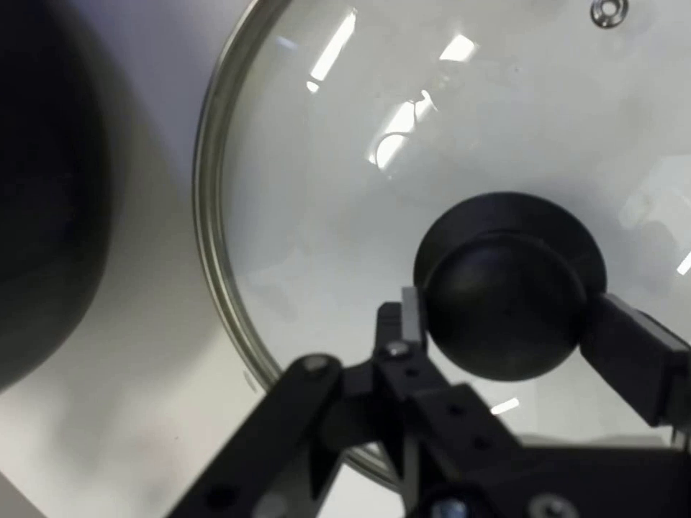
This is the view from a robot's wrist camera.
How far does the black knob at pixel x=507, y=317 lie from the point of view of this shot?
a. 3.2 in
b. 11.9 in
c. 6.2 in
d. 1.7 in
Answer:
c
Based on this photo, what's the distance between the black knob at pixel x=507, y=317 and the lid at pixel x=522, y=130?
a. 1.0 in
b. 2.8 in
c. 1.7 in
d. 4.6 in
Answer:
b
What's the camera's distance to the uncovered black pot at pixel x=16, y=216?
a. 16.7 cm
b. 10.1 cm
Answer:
a
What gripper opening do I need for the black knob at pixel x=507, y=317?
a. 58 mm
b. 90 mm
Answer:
a
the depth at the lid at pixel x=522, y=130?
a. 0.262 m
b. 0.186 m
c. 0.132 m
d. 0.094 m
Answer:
b
